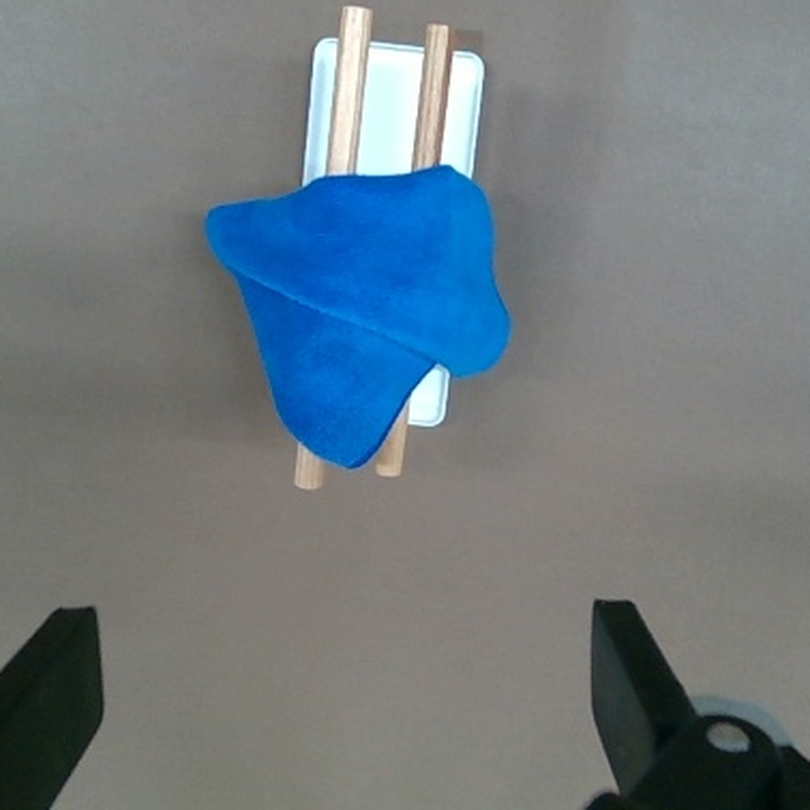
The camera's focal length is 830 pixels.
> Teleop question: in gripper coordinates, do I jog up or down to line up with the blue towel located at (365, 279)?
Up
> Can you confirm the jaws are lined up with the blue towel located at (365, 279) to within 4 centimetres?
No
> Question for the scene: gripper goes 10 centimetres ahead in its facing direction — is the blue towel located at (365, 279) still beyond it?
Yes
